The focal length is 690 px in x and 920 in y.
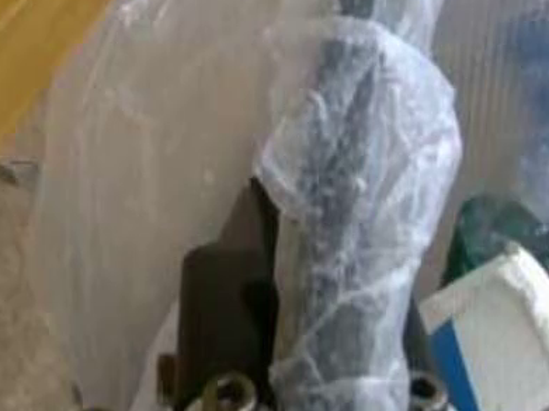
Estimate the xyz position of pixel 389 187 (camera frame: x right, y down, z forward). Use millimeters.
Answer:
(17, -2, 104)

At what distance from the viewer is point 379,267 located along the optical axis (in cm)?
10.2

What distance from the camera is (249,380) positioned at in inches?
4.24

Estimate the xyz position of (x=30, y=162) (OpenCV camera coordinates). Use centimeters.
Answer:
(-18.3, -2.4, 49.9)

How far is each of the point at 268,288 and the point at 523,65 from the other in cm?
12.7

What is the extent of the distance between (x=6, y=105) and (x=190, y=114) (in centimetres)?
39.3

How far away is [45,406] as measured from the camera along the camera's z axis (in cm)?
43.4

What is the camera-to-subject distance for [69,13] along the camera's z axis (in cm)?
53.3

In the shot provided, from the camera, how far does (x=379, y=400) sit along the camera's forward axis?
0.098m

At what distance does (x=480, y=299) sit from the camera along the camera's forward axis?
170 millimetres

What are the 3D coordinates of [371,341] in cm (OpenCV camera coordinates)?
(1.4, 1.5, 10.0)

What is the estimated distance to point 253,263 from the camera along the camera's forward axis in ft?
0.390

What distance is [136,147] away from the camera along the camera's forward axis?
157mm

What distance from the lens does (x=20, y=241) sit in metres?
0.478
